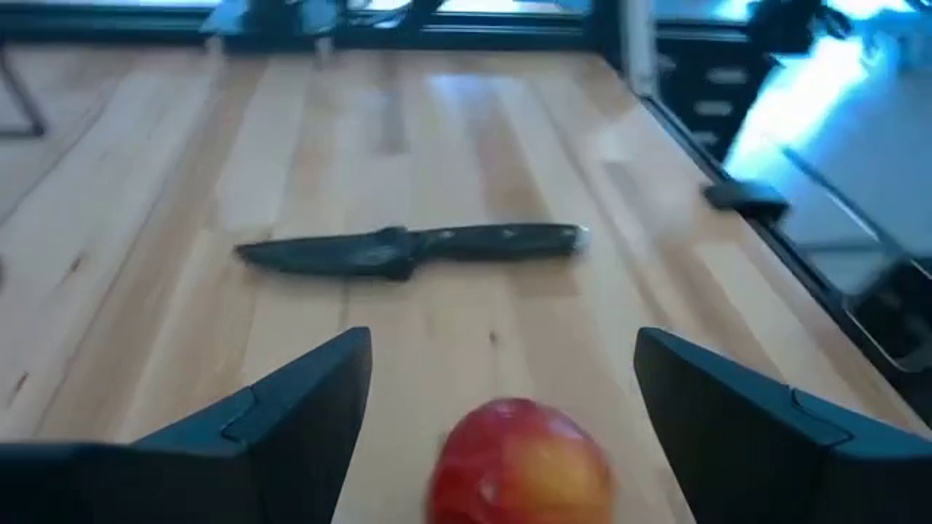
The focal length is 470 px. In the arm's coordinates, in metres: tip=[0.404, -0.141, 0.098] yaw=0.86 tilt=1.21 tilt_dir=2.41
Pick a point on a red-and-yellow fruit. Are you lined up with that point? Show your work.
Red-and-yellow fruit: at (524, 465)
Where the gripper would land if it went straight down: (496, 452)
Gap right in the picture ≈ 0.008 m
Gap up in the picture ≈ -0.003 m
Picture right, in the arm's axes = (cos(yaw), sin(yaw)) = (cos(0.86), sin(0.86)) = (0.652, 0.758)
Picture up, in the arm's axes = (-sin(yaw), cos(yaw)) = (-0.758, 0.652)
Move = gap right * picture right + gap up * picture up = 0.008 * (0.652, 0.758) + (-0.003) * (-0.758, 0.652) = (0.007, 0.004) m
New position = tip + move = (0.404, -0.141) + (0.007, 0.004) = (0.411, -0.137) m
Distance to move = sqrt(0.007^2 + 0.004^2) = 0.008 m
Lined up (within 0.02 m)? 0.008 < 0.02, so yes
